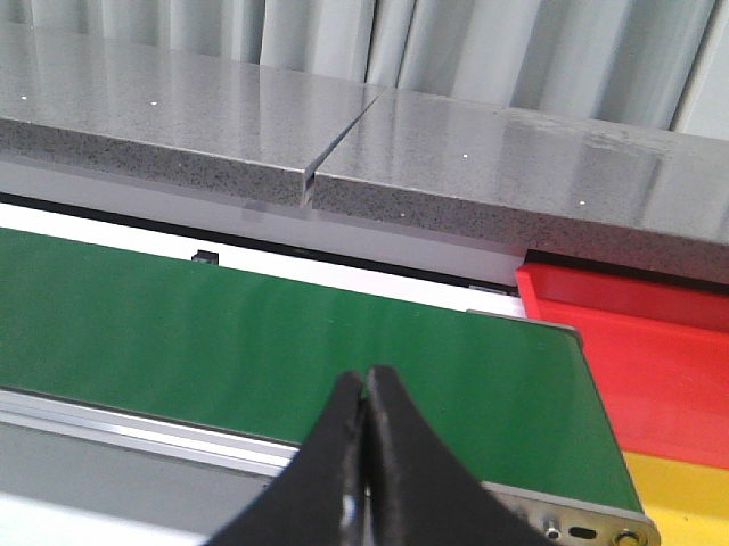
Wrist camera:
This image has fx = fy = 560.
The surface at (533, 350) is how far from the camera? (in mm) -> ~353 millimetres.
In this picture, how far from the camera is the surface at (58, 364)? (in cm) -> ~28.4 centimetres.
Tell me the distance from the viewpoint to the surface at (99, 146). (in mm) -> ~555 millimetres.
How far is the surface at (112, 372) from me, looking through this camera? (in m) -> ~0.284 metres.
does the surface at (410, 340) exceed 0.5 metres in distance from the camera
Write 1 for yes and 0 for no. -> 0
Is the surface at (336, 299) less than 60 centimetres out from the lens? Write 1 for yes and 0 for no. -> 1
